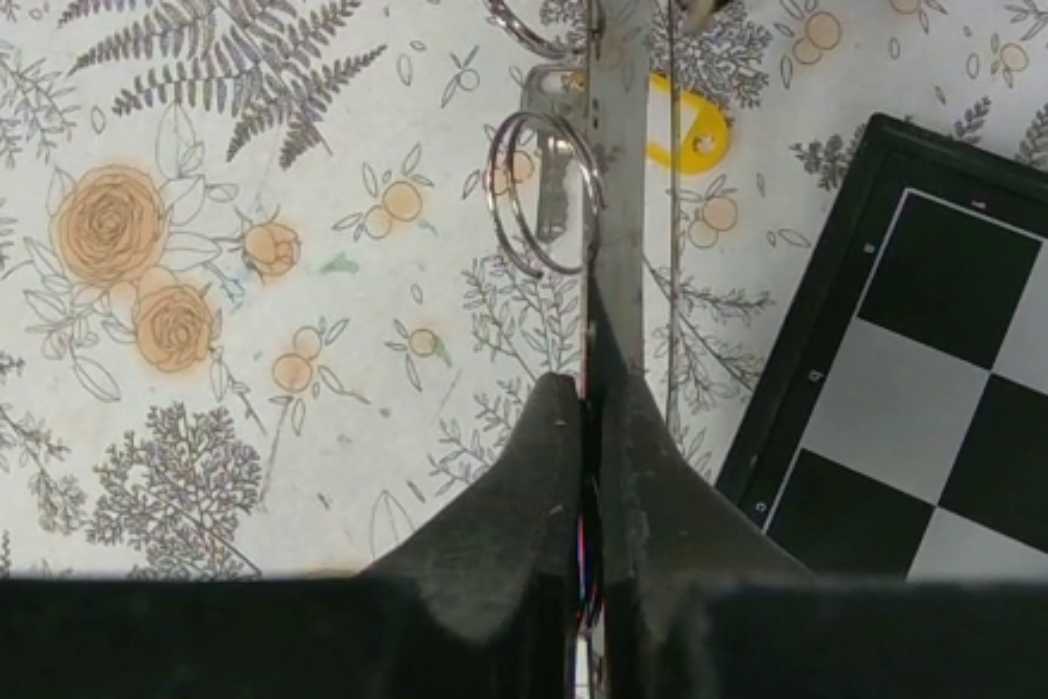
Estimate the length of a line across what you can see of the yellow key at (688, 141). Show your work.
Actual size ≈ 2.4 cm
Opposite edges: (688, 91), (688, 175)
Size in the image = 175 - 91 = 84 px
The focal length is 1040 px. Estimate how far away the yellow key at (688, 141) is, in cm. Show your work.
Depth = focal length · actual size / size in the image = 1040 · 2.4 / 84 = 29.7 cm
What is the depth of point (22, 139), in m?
0.339
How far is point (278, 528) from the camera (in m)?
0.304
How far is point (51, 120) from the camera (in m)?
0.337
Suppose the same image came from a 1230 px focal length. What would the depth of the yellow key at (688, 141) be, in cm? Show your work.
Depth = focal length · actual size / size in the image = 1230 · 2.4 / 84 = 35.1 cm
